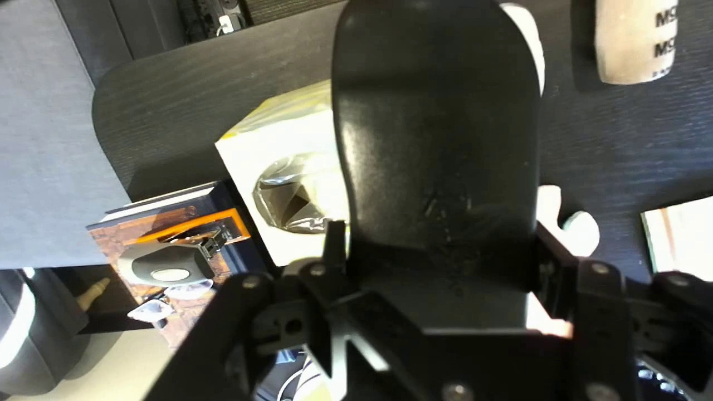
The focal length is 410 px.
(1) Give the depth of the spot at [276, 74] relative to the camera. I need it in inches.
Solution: 15.3 inches
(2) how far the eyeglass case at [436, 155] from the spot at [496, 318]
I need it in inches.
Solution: 2.4 inches
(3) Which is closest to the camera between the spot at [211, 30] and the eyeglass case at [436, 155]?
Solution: the eyeglass case at [436, 155]
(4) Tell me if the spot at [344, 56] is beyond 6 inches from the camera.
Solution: no
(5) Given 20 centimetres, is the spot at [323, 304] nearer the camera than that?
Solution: yes
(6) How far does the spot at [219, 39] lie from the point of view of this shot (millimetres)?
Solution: 383 millimetres
